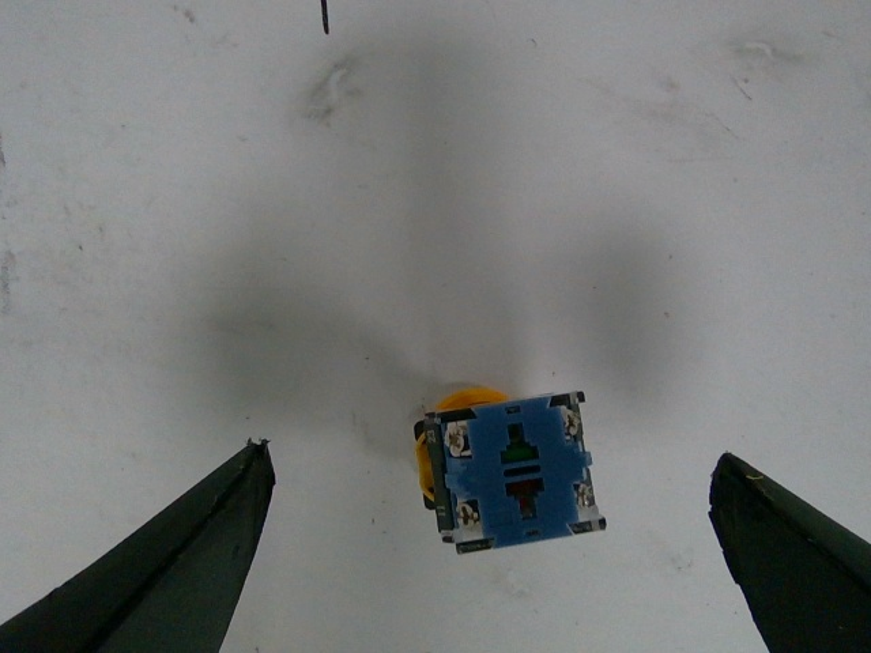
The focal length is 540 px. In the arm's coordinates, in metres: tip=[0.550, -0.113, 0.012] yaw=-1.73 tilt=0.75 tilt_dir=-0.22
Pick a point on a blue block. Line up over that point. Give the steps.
Blue block: at (519, 470)
Spot straight below the gripper: (472, 449)
Error right in the picture ≈ 0.010 m
Error up in the picture ≈ -0.004 m
Picture right, in the arm's axes = (cos(yaw), sin(yaw)) = (cos(-1.73), sin(-1.73)) = (-0.159, -0.987)
Picture up, in the arm's axes = (-sin(yaw), cos(yaw)) = (0.987, -0.159)
Move = error right × picture right + error up × picture up = 0.010 × (-0.159, -0.987) + (-0.004) × (0.987, -0.159) = (-0.006, -0.009) m
Target = tip + move = (0.550, -0.113) + (-0.006, -0.009) = (0.544, -0.122) m
Length of the move = √((-0.006)² + (-0.009)²) = 0.011 m
Lined up to begin with (within 0.02 m)? 0.011 < 0.02, so yes
